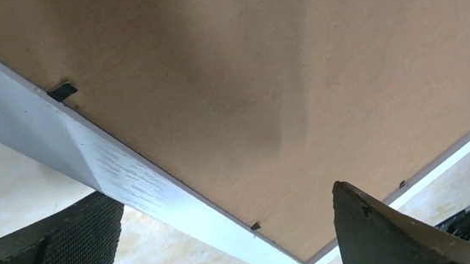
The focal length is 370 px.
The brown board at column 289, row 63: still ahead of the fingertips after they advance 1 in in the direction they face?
Yes.
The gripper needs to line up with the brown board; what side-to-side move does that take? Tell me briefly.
About 0.9 in to the right.
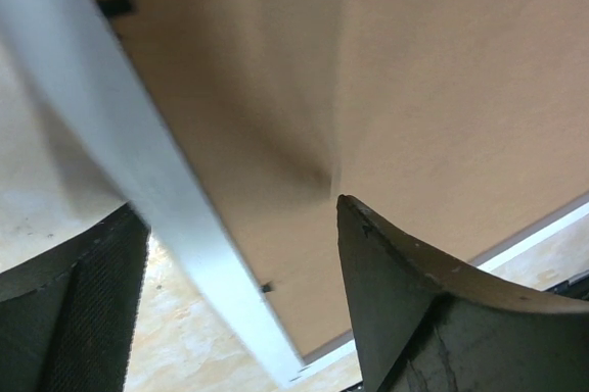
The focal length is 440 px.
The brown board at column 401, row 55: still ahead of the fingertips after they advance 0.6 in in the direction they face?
Yes.
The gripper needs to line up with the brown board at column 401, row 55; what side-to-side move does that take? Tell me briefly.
About 1.9 in to the right.
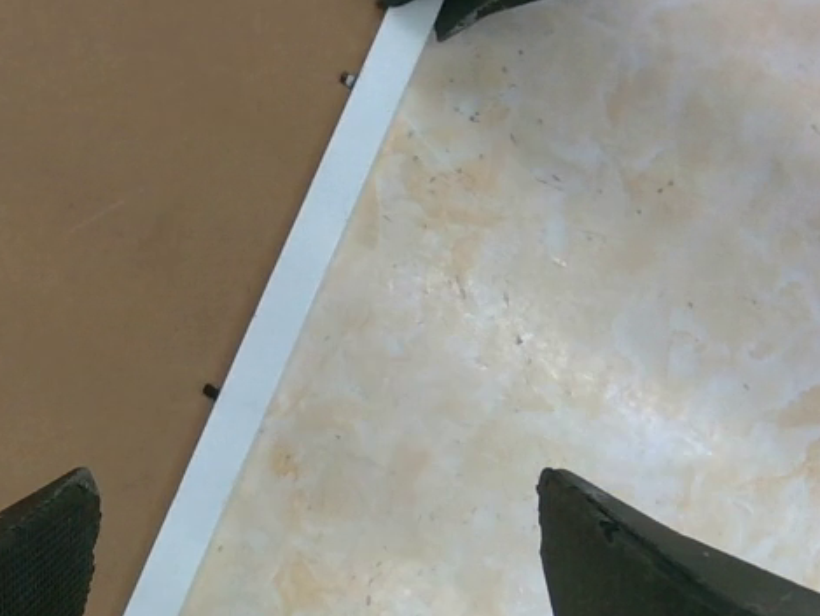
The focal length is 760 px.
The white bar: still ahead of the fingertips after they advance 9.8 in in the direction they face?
No.
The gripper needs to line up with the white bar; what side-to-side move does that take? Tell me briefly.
About 0.9 in to the left.
